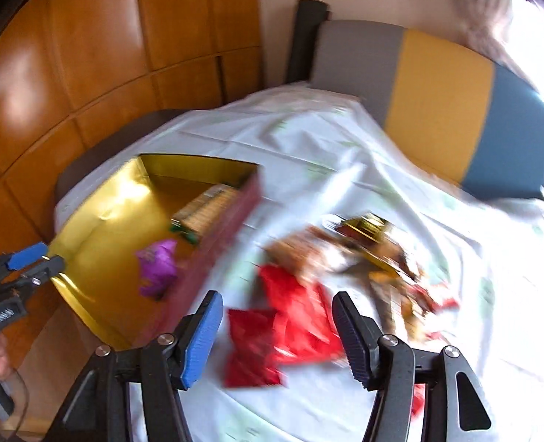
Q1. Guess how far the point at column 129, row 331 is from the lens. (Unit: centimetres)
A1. 19.5 cm.

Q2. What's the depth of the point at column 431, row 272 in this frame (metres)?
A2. That's 0.229 m.

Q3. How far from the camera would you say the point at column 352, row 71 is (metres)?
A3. Estimated at 0.737 m.

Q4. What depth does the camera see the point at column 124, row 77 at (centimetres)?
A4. The camera is 64.2 cm from the point at column 124, row 77.

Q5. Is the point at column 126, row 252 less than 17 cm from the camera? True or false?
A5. false

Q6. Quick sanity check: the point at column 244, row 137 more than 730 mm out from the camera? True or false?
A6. false

